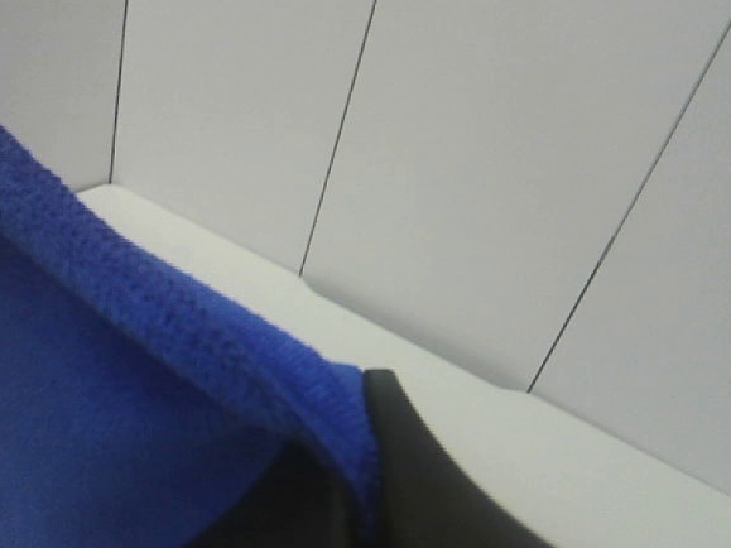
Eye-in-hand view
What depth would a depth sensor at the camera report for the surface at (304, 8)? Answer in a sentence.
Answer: The estimated depth of the surface at (304, 8) from the camera is 27.3 in.
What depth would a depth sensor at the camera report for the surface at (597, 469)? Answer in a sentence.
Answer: The estimated depth of the surface at (597, 469) from the camera is 30.8 in.
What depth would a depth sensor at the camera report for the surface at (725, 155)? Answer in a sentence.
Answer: The estimated depth of the surface at (725, 155) from the camera is 24.0 in.
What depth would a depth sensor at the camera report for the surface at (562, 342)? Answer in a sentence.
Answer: The estimated depth of the surface at (562, 342) from the camera is 30.5 in.
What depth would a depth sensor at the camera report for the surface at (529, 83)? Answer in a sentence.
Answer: The estimated depth of the surface at (529, 83) from the camera is 25.2 in.
